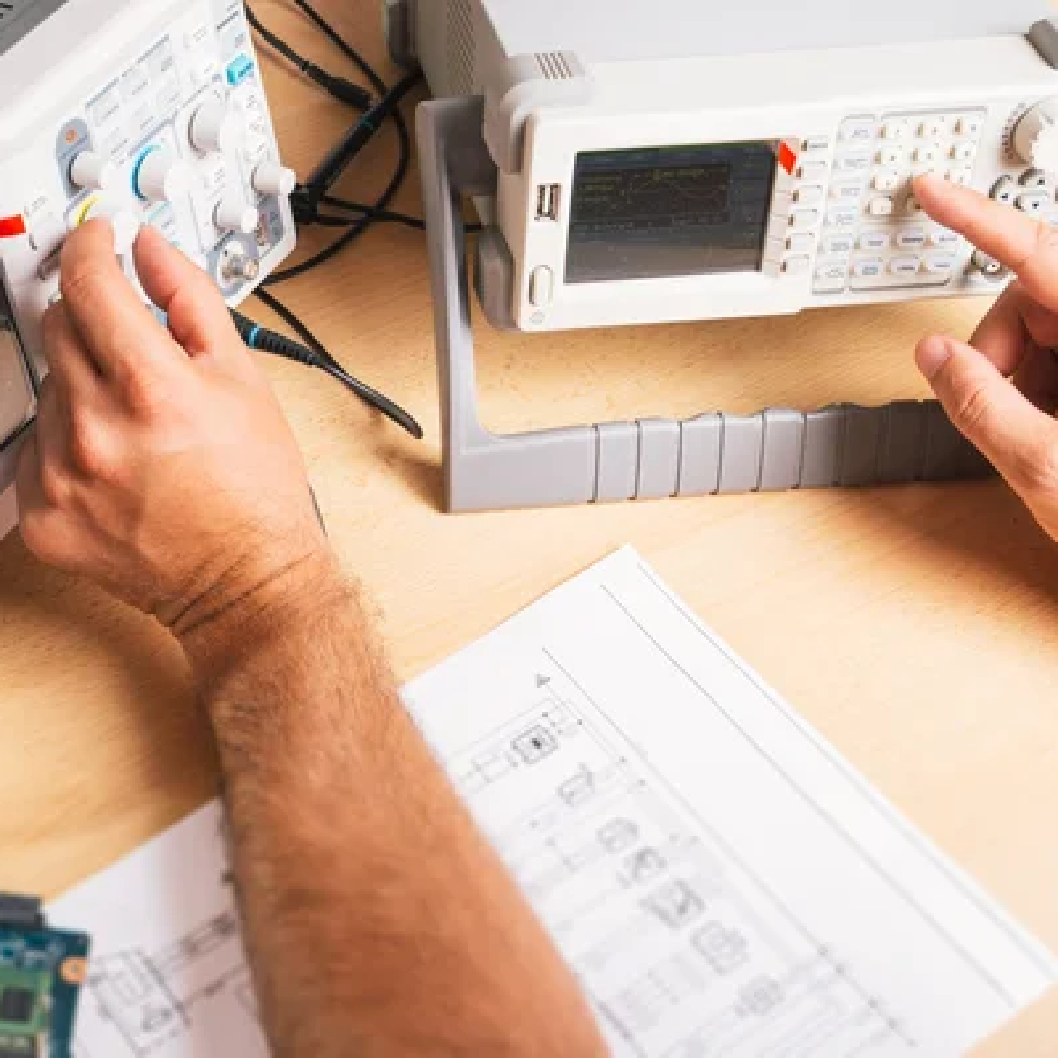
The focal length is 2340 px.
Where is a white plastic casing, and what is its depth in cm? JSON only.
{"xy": [818, 175], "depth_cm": 90.9}
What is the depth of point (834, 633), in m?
0.927
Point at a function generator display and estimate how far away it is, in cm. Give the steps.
Pixel: (670, 212)
Opposite edges: (569, 231), (771, 191)
Apparent size = sqrt((771 - 569)^2 + (231 - 191)^2) = 206 px
True size ≈ 8.1 cm
Depth = focal length * true size / apparent size = 2340 * 8.1 / 206 = 92.0 cm
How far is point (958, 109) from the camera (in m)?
0.900
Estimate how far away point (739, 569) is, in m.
0.949
